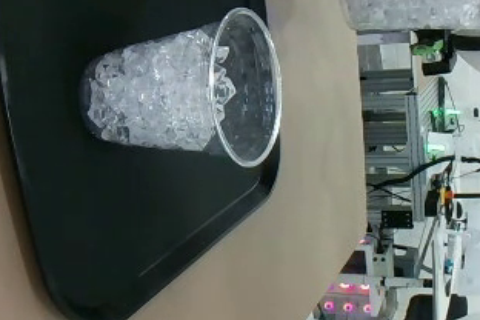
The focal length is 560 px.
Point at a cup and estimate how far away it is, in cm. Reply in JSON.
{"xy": [197, 90], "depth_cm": 29.1}
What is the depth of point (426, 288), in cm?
282.9
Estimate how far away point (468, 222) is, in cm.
252.9
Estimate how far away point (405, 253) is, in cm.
315.9
